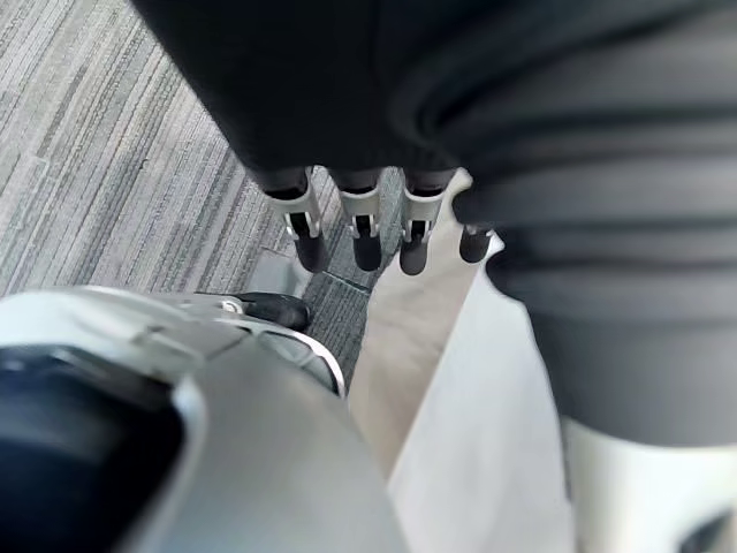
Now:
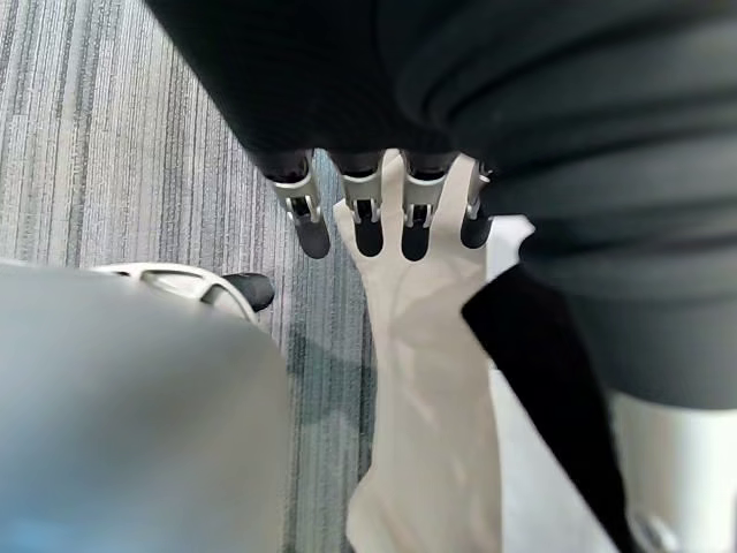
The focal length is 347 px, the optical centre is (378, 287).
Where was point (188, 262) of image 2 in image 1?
hidden
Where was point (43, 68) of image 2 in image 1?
out of view
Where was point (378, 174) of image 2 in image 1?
on the gripper
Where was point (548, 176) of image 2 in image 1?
on the gripper
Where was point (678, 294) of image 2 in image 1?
on the gripper
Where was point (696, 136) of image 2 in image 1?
on the gripper
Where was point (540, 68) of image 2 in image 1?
on the gripper
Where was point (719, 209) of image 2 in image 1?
on the gripper
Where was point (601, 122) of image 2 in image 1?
on the gripper
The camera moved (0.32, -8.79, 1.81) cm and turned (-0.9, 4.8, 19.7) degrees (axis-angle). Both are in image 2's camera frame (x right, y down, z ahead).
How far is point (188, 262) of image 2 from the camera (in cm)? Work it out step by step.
Same point in image 1: hidden, so can't triangulate
Depth ≈ 53.8 cm
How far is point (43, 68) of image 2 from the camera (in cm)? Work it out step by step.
Same point in image 1: out of view, so can't triangulate
Depth ≈ 51.7 cm
